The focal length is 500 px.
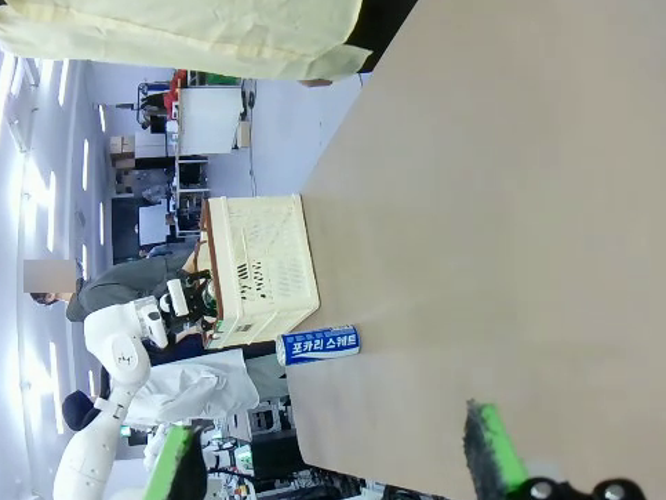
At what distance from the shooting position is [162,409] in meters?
1.935

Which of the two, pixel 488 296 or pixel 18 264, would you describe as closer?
pixel 488 296

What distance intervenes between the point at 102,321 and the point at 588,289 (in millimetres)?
969

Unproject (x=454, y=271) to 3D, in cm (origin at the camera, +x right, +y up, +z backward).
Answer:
(13.7, -2.3, -54.7)

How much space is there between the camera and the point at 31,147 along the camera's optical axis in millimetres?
4244

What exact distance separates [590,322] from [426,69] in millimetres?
355

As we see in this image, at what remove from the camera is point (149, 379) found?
78.96 inches

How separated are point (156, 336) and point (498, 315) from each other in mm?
773

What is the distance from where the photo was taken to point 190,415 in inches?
79.86

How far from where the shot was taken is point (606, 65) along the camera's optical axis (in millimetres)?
328

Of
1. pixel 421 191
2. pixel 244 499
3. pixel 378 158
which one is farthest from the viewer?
pixel 244 499

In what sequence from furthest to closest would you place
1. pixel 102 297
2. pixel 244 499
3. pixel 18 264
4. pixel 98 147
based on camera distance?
1. pixel 98 147
2. pixel 18 264
3. pixel 244 499
4. pixel 102 297

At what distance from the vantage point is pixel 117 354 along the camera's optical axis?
97.7 centimetres

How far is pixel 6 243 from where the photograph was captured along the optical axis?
3718 mm

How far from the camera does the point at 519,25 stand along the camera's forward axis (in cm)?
41.3

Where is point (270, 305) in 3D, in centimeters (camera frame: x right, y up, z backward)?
(-12.0, -10.7, -95.1)

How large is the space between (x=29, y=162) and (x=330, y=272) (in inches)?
177.43

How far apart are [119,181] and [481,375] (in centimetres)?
511.4

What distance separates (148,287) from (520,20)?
6.259 ft

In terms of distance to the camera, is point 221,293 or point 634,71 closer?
point 634,71

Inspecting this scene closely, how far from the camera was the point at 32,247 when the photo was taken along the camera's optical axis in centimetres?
422.9

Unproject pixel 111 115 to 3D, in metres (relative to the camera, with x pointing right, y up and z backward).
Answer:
(-2.434, 1.513, -4.977)
